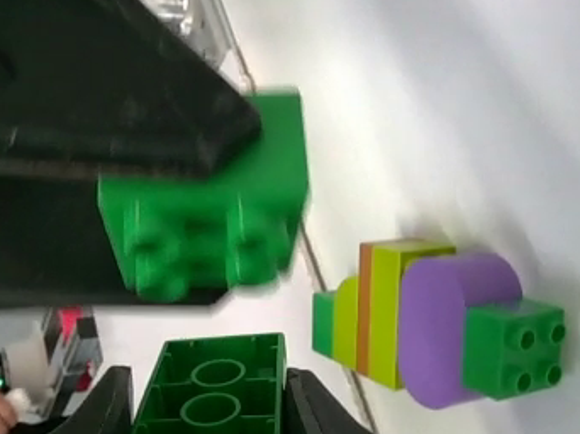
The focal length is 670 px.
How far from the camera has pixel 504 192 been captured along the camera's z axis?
0.916 ft

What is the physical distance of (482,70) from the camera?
0.29 metres

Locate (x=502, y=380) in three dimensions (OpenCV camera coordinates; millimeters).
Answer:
(77, 59, 244)

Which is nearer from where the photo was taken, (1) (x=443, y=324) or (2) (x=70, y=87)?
(2) (x=70, y=87)

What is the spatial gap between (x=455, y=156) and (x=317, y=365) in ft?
0.52

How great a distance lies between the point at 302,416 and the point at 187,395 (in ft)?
0.14

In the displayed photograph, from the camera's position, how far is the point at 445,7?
30.4cm

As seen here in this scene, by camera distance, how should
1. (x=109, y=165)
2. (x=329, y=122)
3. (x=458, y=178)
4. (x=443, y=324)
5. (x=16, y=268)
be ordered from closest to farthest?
(x=109, y=165) < (x=16, y=268) < (x=443, y=324) < (x=458, y=178) < (x=329, y=122)

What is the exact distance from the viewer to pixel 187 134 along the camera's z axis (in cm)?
9.4

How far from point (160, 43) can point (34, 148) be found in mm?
24

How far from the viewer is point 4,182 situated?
0.15 meters

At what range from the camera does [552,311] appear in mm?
252

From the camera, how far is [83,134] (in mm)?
92

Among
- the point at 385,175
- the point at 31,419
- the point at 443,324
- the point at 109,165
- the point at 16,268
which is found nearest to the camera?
the point at 109,165

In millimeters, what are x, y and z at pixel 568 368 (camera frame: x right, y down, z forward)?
(104, 57, 254)

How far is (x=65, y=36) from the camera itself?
100mm

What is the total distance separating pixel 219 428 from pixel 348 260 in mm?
248

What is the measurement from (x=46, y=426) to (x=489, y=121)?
0.97 metres

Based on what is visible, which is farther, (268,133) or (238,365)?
(238,365)

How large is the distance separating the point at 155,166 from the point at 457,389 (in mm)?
202

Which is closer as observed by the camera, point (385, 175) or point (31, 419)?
point (385, 175)

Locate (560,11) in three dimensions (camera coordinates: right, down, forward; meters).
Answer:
(0.096, -0.073, 0.255)

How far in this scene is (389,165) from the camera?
0.34 metres
